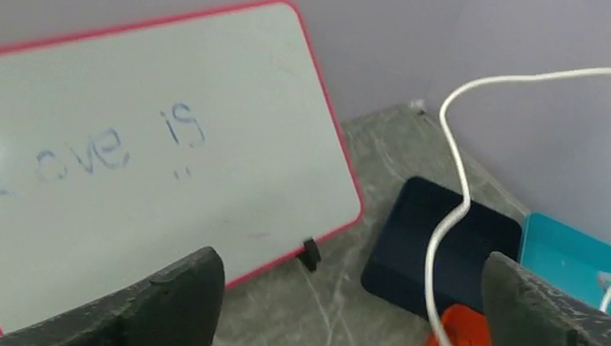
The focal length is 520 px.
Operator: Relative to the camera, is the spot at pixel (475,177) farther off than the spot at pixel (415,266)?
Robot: Yep
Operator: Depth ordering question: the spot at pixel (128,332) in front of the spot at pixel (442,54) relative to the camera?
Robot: Yep
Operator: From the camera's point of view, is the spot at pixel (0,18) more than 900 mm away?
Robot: Nope
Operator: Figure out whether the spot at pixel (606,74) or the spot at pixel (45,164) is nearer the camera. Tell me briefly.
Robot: That's the spot at pixel (45,164).
